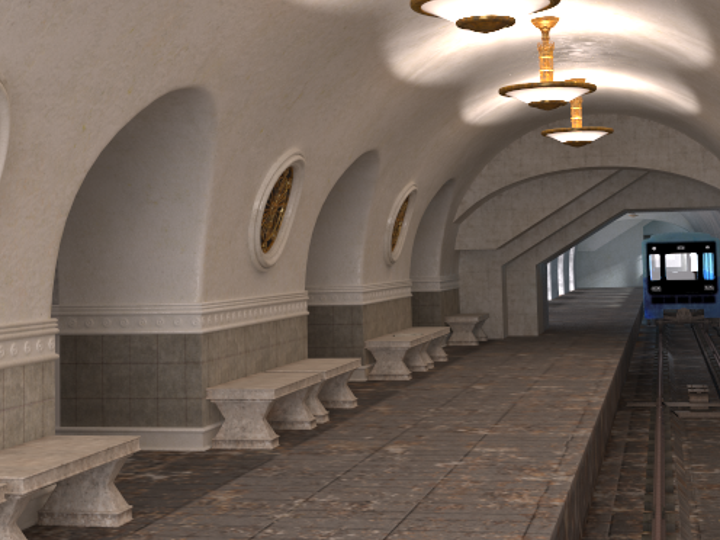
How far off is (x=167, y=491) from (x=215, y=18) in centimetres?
328

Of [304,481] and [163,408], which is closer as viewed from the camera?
[304,481]

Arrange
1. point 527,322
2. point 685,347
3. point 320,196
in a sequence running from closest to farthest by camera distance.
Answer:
point 320,196, point 527,322, point 685,347

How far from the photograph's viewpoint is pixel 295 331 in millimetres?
13687

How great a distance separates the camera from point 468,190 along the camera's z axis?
75.5 feet

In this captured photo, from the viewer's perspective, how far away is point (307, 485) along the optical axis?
9137mm

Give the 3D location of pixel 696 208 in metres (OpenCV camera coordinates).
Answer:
(6.59, -1.21, 25.19)

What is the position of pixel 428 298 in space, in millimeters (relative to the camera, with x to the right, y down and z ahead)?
(1207, 483, 22635)

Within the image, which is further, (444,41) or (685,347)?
(685,347)

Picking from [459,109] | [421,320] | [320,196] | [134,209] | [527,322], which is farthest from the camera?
[527,322]

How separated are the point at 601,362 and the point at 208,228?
9369 millimetres

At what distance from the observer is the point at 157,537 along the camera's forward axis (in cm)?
753

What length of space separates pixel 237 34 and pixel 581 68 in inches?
337

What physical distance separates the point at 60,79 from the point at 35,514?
267 cm

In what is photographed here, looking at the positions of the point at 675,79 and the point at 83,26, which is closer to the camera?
the point at 83,26

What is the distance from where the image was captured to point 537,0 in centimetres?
828

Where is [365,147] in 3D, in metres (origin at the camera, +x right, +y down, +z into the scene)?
(0.06, -1.41, 14.74)

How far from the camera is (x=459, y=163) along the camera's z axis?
20570 mm

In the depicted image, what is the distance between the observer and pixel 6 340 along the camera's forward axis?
7664 millimetres

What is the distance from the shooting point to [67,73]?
7.53 metres

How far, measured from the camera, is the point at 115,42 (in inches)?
308

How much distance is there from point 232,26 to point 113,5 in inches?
68.4

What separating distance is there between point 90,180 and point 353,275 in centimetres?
638
